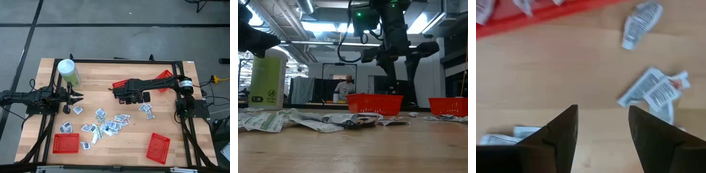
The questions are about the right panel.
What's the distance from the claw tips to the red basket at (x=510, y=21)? 0.131 meters
